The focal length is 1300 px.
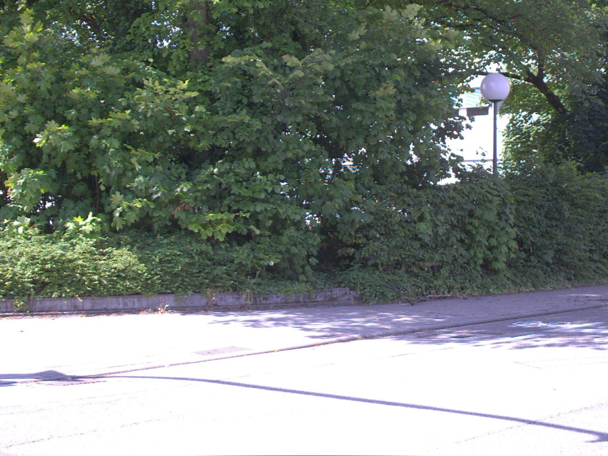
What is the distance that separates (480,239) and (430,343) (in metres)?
7.10

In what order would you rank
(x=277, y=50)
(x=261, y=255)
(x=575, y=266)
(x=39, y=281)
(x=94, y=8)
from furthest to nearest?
(x=575, y=266), (x=94, y=8), (x=277, y=50), (x=261, y=255), (x=39, y=281)

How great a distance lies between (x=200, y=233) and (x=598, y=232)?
926 centimetres

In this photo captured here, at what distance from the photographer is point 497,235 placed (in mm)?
22042

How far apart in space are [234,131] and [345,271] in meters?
3.11

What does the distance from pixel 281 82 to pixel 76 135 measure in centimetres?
297

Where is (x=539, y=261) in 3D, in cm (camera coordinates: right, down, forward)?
(425, 60, 2354)

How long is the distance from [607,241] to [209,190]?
31.5ft

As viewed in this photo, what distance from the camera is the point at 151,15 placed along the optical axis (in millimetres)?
21098

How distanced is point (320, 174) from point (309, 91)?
1535 mm

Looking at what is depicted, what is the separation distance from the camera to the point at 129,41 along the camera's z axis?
67.5 ft

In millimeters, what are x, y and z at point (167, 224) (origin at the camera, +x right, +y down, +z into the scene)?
(-1955, -45, 18564)

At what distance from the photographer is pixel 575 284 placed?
24.0 m

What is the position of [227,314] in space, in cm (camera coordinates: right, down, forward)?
(-105, 118, 1790)

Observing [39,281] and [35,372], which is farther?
[39,281]

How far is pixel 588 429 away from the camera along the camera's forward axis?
8.90 m

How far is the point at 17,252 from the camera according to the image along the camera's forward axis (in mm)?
17714

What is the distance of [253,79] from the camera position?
19922mm

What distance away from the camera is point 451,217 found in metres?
20.9

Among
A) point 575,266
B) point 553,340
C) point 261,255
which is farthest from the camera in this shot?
point 575,266

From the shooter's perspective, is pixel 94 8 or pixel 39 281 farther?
pixel 94 8

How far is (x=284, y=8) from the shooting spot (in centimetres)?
1996
